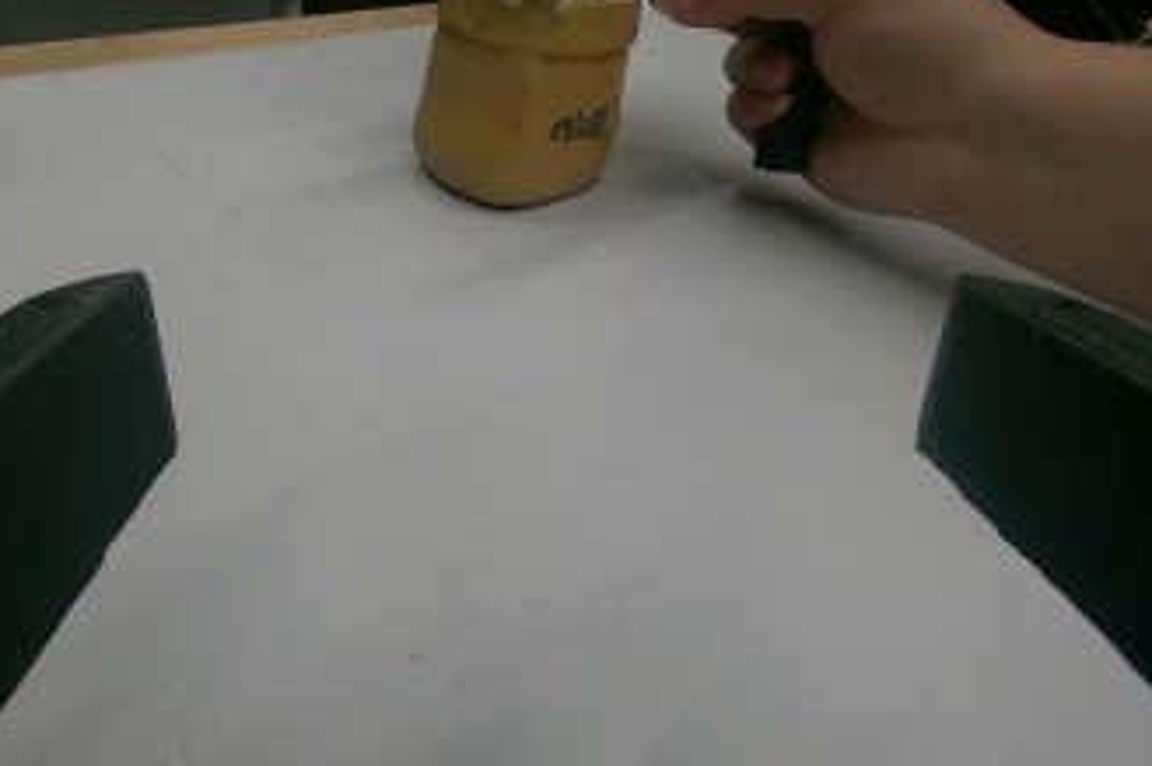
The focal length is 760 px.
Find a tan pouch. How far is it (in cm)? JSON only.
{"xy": [526, 75], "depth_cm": 26.4}
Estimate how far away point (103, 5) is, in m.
1.494
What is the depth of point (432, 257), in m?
0.259
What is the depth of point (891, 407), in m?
0.230
